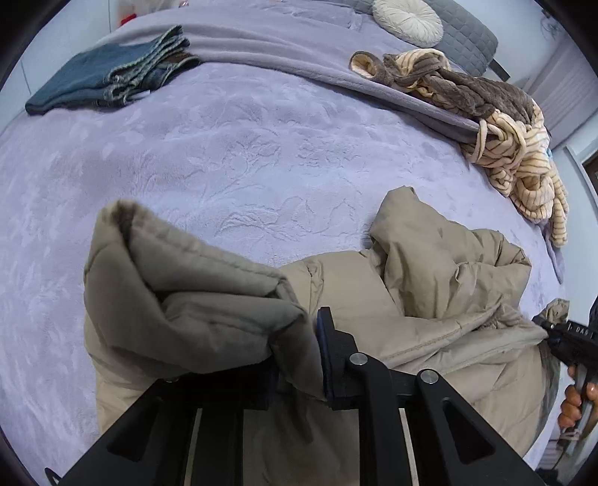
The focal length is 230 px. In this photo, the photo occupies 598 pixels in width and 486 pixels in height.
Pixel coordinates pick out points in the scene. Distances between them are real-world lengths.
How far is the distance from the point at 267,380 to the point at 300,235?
144 mm

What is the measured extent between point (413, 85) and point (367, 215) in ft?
1.08

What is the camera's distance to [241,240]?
0.18m

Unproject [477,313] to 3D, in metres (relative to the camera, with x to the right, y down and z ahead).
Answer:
(0.151, 0.049, 0.152)

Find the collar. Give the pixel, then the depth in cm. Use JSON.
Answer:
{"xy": [415, 232], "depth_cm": 16.9}

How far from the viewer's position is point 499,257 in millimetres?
207

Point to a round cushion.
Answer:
[407,18]

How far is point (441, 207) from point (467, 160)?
237 millimetres

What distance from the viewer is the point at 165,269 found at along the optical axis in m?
0.05

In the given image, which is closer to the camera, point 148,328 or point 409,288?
point 148,328

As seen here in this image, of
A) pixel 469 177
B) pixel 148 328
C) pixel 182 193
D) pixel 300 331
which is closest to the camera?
pixel 148 328

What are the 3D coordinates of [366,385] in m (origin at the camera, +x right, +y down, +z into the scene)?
(0.021, 0.040, 0.062)

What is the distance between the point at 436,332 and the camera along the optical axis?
0.457 feet

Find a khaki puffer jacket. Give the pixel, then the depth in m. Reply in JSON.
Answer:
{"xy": [441, 299], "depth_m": 0.156}

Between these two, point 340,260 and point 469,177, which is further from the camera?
point 469,177

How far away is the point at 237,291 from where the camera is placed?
6.1 cm

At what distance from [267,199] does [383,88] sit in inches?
11.92

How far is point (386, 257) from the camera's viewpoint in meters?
0.18

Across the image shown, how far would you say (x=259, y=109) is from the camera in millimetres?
241

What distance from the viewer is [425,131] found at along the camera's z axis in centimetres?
35.2
